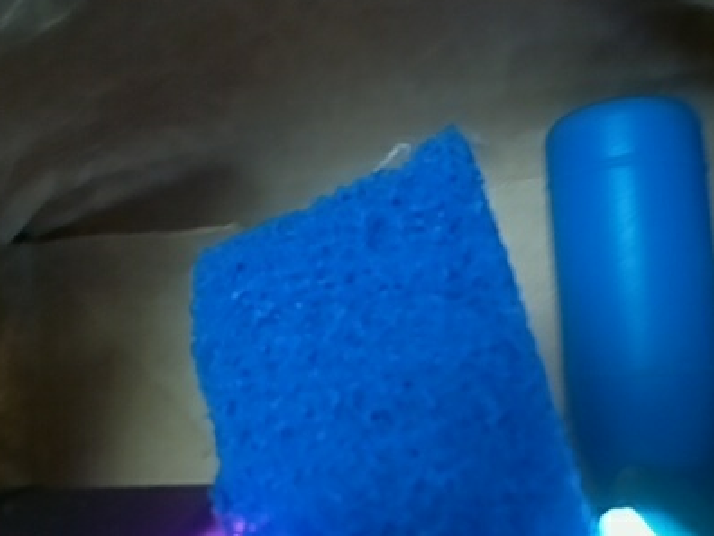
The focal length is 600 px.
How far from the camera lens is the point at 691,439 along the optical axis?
0.11m

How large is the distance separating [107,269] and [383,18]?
0.10m

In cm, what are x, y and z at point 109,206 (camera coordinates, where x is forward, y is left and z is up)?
(17.2, 6.9, 1.7)

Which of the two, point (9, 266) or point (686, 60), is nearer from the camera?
point (686, 60)

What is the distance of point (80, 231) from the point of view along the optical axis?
177 mm

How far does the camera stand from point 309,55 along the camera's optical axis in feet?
0.47

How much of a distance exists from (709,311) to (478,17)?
80mm

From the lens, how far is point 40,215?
0.17 m

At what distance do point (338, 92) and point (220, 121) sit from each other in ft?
0.10

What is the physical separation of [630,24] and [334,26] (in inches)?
2.59

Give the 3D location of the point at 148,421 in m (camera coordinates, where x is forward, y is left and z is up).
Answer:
(0.168, 0.059, -0.043)

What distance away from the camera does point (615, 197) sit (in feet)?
0.38

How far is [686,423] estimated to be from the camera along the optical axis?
107 mm

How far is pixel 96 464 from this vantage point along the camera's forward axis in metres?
0.17

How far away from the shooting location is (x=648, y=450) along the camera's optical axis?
0.356 feet

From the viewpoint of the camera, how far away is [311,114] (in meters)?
0.15

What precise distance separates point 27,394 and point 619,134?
0.17 metres

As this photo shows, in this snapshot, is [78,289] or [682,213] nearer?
[682,213]

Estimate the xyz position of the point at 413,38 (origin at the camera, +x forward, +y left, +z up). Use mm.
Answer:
(139, -13, 53)

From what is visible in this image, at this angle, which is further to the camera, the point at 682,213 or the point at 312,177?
the point at 312,177

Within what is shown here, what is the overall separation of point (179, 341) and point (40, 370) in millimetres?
47
